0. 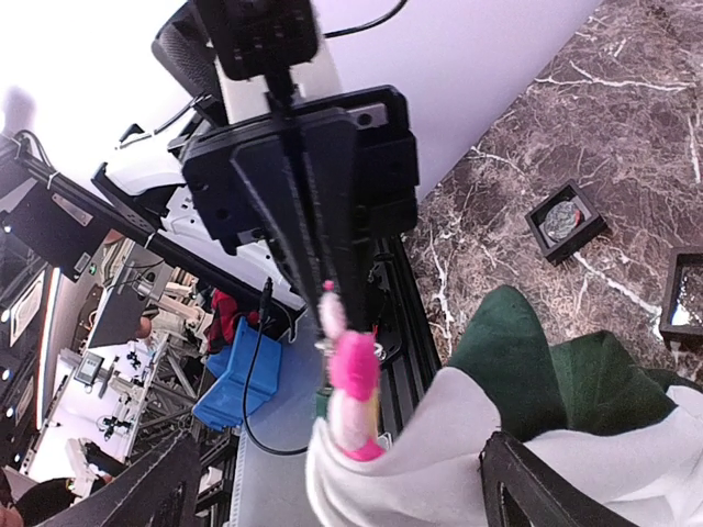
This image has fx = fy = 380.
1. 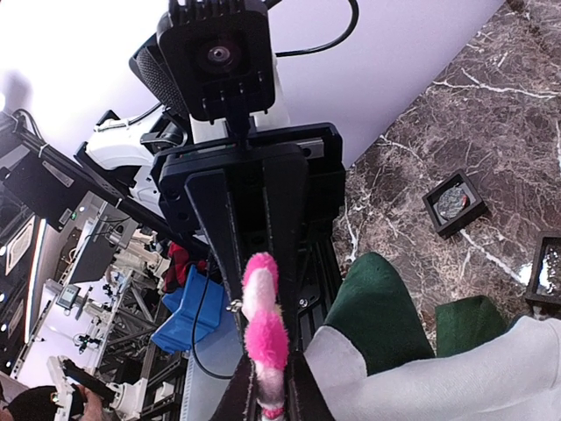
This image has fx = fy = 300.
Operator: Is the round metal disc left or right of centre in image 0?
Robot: Right.
